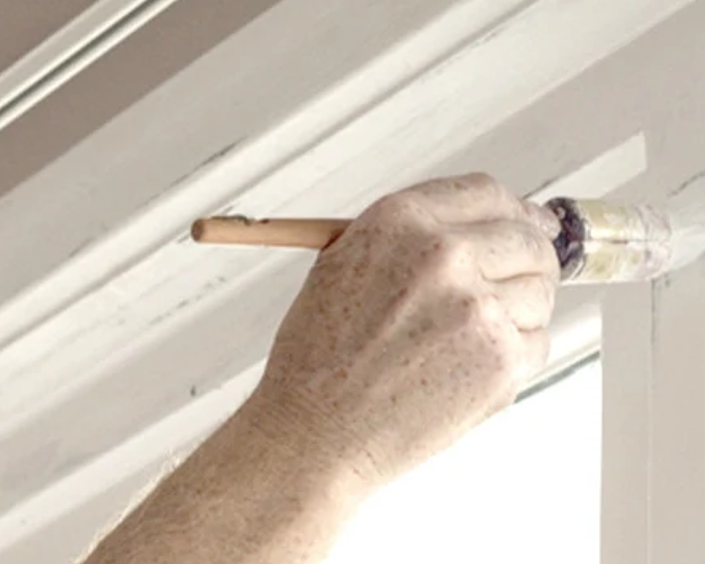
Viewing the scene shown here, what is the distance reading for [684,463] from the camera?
3.69 ft

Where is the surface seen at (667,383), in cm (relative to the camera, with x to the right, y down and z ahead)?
(17, 5, 117)

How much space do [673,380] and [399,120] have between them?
34 centimetres

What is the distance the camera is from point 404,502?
4.60ft

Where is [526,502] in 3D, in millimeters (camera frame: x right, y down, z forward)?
(108, 137, 1366)

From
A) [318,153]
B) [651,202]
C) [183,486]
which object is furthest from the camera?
[318,153]

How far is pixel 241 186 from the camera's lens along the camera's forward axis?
4.92ft

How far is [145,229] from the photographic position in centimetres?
153

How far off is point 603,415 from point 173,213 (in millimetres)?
426

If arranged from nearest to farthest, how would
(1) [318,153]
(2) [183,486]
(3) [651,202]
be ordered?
(2) [183,486] < (3) [651,202] < (1) [318,153]

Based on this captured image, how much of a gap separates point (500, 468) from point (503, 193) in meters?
0.33

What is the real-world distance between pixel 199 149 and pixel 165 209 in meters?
0.05

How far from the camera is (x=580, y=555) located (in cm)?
134

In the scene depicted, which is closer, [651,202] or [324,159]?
[651,202]

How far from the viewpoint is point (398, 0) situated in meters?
1.40

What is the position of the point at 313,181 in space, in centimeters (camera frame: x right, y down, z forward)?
(-3, -7, 149)

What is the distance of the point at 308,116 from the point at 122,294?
234mm

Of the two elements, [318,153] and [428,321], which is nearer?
[428,321]

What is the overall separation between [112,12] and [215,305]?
26 centimetres

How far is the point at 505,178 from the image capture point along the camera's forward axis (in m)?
1.38

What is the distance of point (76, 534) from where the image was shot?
1.61 metres

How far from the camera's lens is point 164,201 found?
1511 millimetres

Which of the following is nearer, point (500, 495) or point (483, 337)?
point (483, 337)
